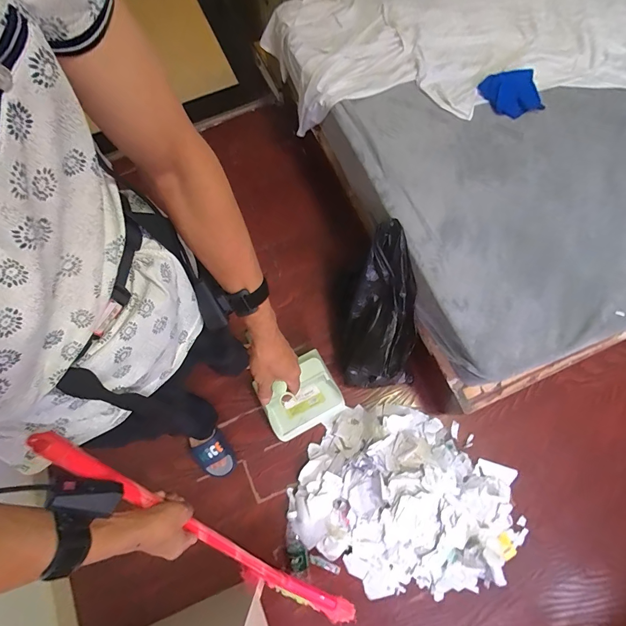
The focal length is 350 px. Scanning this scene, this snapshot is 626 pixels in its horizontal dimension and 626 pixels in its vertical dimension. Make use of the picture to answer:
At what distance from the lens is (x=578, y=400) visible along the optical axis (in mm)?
1410

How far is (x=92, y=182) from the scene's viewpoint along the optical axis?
254mm

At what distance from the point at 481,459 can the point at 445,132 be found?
113.3 cm

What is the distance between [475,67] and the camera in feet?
3.920

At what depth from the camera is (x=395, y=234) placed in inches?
40.53

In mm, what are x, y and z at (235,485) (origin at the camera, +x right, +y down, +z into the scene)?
(-285, 636, 1292)

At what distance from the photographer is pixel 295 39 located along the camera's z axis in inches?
46.22

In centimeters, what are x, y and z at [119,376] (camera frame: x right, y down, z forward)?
(-20.9, 6.8, 37.8)

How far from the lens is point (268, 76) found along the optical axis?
5.442 ft

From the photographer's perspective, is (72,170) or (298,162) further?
(298,162)

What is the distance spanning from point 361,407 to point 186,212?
1.083 m

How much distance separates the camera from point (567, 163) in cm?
106.3

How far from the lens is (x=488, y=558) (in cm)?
108.8

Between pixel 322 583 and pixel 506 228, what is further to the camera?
pixel 322 583

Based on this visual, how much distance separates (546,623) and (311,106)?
1.892 meters

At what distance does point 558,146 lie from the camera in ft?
3.517

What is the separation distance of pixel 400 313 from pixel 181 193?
2.931 ft

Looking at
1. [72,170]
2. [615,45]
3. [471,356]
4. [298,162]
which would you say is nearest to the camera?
[72,170]

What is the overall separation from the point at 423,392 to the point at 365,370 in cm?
32.2

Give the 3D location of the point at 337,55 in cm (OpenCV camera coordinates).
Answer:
(8.5, -87.5, 118.8)

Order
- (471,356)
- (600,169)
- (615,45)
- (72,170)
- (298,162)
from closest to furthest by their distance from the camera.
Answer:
(72,170) < (471,356) < (600,169) < (615,45) < (298,162)

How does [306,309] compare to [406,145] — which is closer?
[406,145]

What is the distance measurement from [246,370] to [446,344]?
0.736 meters
